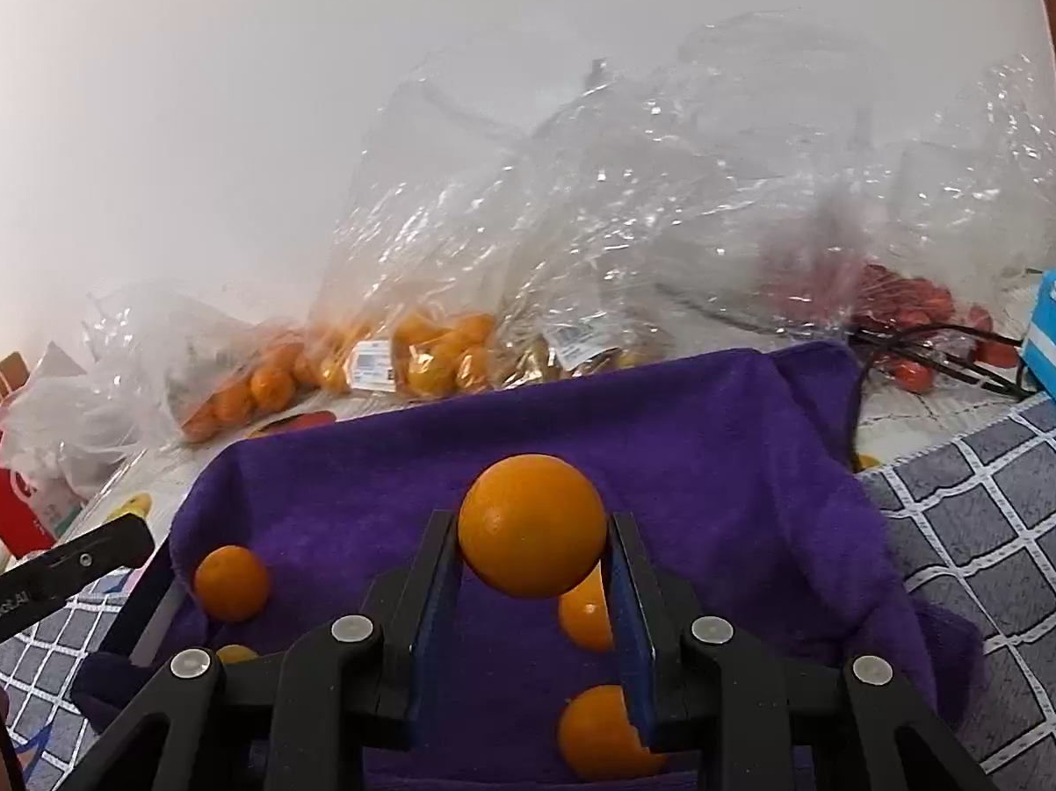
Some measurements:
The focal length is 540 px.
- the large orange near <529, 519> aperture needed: 1.2 inches
